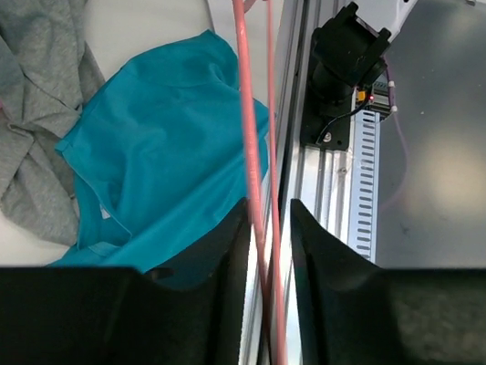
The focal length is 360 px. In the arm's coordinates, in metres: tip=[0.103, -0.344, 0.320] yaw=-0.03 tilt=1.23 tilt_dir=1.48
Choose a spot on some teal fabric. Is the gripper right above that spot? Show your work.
Teal fabric: at (152, 149)
Going straight down, the gripper lands at: (224, 265)
Offset right in the image ≈ -0.095 m
Offset up in the image ≈ 0.126 m
Image right, in the arm's axes = (cos(yaw), sin(yaw)) = (cos(-0.03), sin(-0.03)) = (1.000, -0.030)
Image up, in the arm's axes = (-sin(yaw), cos(yaw)) = (0.030, 1.000)
Move = offset right * image right + offset up * image up = -0.095 * (1.000, -0.030) + 0.126 * (0.030, 1.000) = (-0.091, 0.129) m
Goal = tip + move = (0.103, -0.344) + (-0.091, 0.129) = (0.012, -0.215) m
Length of the move = sqrt((-0.091)^2 + 0.129^2) = 0.158 m
Lined up (within 0.02 m)? 0.158 >= 0.02, so no
